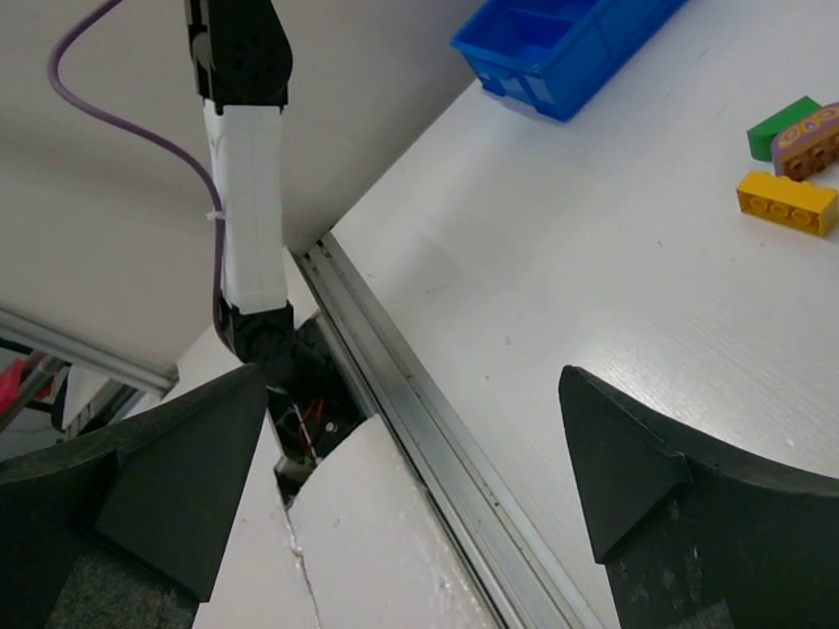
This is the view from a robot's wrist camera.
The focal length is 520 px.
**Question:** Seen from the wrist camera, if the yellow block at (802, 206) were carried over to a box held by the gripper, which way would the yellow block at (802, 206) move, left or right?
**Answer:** left

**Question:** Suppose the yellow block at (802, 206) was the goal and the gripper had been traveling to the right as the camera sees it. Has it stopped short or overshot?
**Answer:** stopped short

